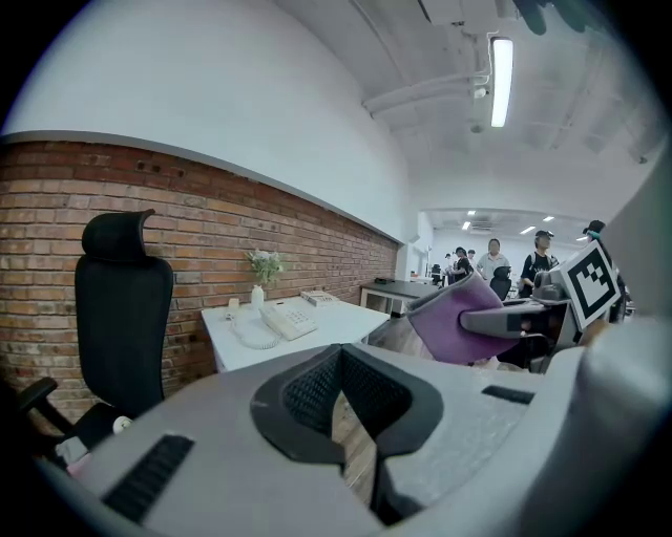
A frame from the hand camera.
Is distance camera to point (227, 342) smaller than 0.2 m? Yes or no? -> no
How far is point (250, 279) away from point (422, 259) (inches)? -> around 195.5 in
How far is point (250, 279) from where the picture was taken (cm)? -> around 82.0 cm
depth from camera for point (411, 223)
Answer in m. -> around 2.752 m
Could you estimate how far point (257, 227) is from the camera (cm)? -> around 82.8 cm
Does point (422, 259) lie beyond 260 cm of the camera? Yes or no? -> yes
